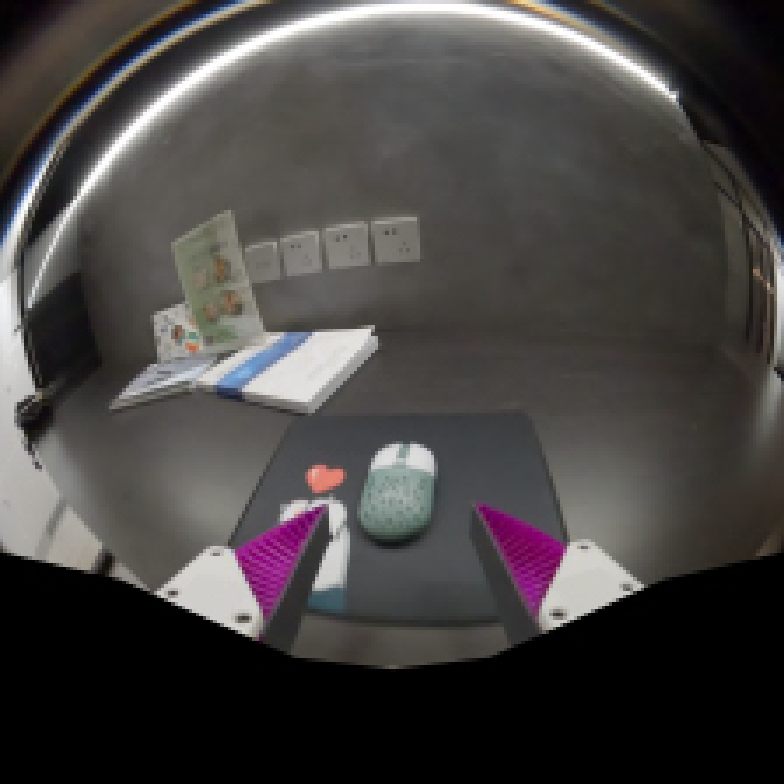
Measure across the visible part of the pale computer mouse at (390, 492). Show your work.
Real size ≈ 5.5 cm
Edge pixels: (364, 490), (430, 496)
Size in the image = √((430 - 364)² + (496 - 490)²) = 66 px
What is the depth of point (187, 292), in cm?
58.9
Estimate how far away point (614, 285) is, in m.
0.497
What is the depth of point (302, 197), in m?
0.516
